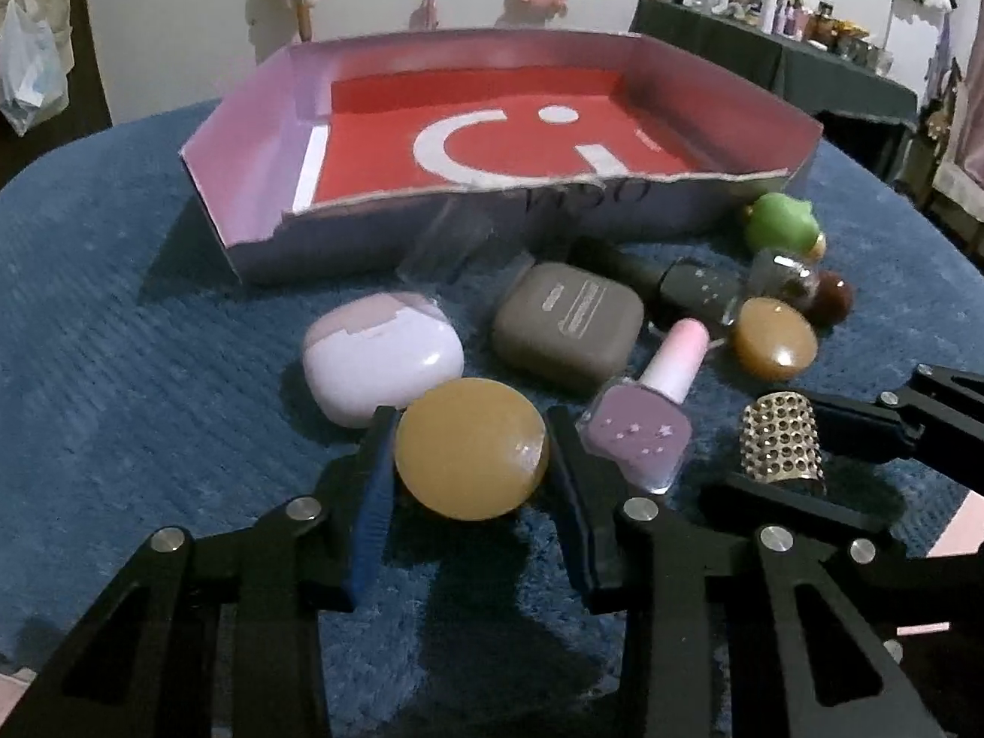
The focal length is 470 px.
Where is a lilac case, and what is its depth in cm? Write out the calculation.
Location: (383, 360)
Edge pixels: (307, 387), (448, 321)
Apparent span = √((448 − 307)² + (387 − 321)²) = 156 px
Physical span ≈ 5.0 cm
Distance from the camera = focal length × physical span ÷ apparent span = 470 × 5.0 ÷ 156 = 15.1 cm
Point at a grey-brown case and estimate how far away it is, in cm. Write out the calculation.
Location: (567, 326)
Edge pixels: (501, 302), (632, 352)
Apparent span = √((632 − 501)² + (352 − 302)²) = 140 px
Physical span ≈ 4.9 cm
Distance from the camera = focal length × physical span ÷ apparent span = 470 × 4.9 ÷ 140 = 16.4 cm
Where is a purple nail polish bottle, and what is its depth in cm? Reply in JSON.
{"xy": [643, 424], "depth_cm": 12.4}
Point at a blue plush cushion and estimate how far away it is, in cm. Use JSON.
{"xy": [98, 304], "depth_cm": 18.6}
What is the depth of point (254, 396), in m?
0.152
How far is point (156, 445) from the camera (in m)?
0.133
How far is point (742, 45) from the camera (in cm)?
100.8
